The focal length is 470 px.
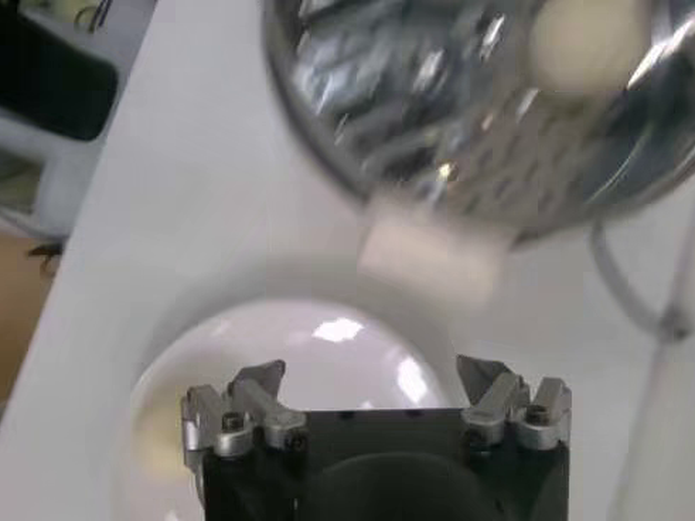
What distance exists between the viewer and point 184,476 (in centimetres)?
42.6

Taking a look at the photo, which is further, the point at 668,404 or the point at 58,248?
the point at 58,248

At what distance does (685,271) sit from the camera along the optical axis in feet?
1.566

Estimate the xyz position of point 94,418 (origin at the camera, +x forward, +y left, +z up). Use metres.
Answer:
(0.427, 0.231, -0.144)

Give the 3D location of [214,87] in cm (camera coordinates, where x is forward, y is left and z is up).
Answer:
(45.3, 12.7, 16.6)

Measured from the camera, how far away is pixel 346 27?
31.6 centimetres

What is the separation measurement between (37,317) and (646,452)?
1.268 m

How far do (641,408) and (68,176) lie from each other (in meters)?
1.013

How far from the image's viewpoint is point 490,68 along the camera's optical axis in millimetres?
322

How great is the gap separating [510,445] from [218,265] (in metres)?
0.348

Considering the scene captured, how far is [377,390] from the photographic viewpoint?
0.437m

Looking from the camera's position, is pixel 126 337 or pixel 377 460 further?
pixel 126 337

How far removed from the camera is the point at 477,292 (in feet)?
0.880

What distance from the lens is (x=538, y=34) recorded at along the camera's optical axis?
1.006 ft

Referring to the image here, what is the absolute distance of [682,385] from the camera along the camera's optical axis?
1.534 ft

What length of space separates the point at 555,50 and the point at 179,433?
16.93 inches

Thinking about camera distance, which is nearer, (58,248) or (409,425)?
(409,425)
